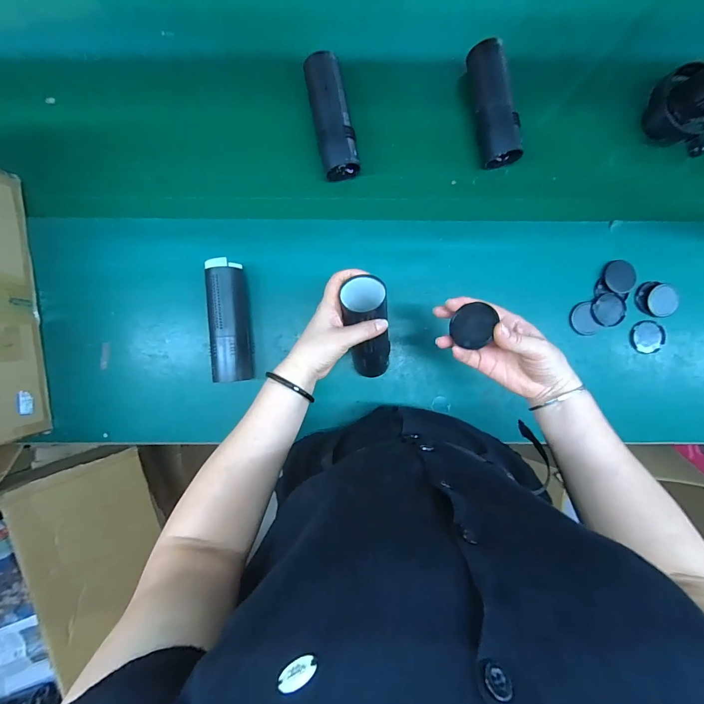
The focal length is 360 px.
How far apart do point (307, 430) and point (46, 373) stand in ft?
1.334

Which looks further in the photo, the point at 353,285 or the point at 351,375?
the point at 351,375

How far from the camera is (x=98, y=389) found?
55.8cm

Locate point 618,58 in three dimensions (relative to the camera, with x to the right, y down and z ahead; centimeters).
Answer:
(56.9, -62.6, 77.4)

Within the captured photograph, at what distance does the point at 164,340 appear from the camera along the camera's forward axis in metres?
0.555

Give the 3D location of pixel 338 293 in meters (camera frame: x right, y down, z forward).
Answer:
(-0.016, -0.066, 0.414)

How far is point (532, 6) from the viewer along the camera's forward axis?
0.741 metres

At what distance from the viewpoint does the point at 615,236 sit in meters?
0.558

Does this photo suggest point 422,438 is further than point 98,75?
No

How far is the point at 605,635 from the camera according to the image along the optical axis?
161 mm

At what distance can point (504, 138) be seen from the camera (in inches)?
20.77

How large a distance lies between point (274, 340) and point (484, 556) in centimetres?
42.5

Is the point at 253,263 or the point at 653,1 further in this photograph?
the point at 653,1

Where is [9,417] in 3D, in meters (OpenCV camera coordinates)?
(-0.460, 0.088, 0.487)

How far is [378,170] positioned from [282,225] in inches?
6.65

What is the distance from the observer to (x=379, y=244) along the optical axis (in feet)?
1.817

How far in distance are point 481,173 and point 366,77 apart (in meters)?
0.231

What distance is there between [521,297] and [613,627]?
0.466 m

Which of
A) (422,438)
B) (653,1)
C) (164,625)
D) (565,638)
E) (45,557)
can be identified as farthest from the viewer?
(653,1)

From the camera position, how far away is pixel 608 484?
13.41 inches

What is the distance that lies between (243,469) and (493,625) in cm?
24.2

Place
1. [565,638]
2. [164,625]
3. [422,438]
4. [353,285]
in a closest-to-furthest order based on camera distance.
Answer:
[565,638], [164,625], [422,438], [353,285]

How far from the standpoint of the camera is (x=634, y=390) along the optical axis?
0.571 m
